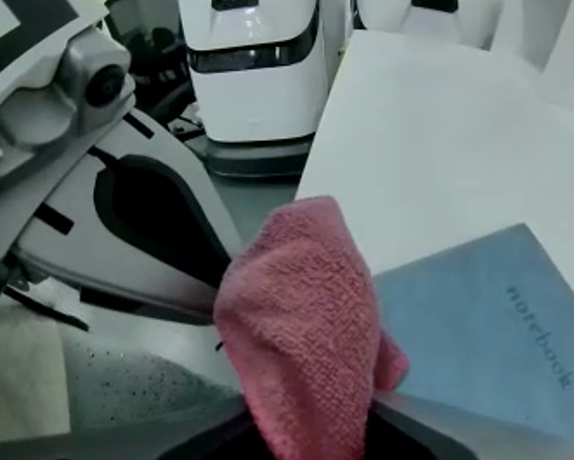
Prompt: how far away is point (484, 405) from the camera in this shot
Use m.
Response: About 0.092 m

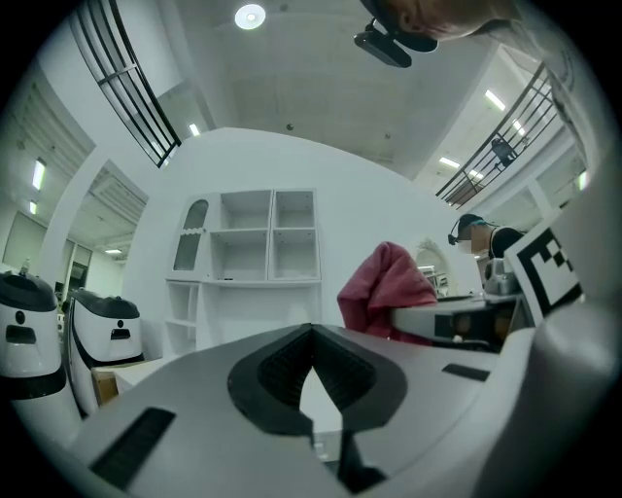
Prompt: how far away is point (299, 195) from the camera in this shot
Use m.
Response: About 0.999 m

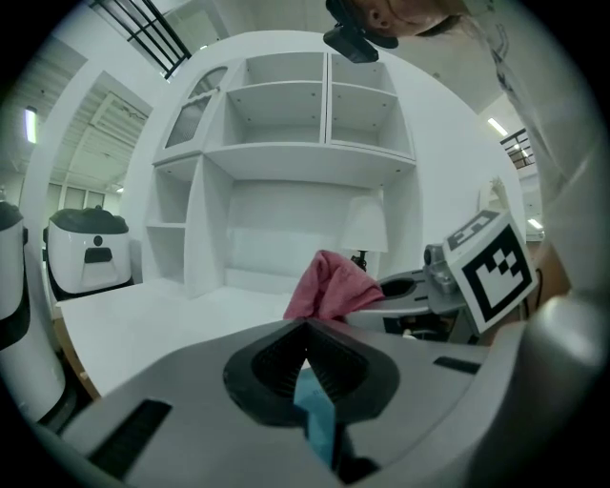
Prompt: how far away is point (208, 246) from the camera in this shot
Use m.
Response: About 0.501 m

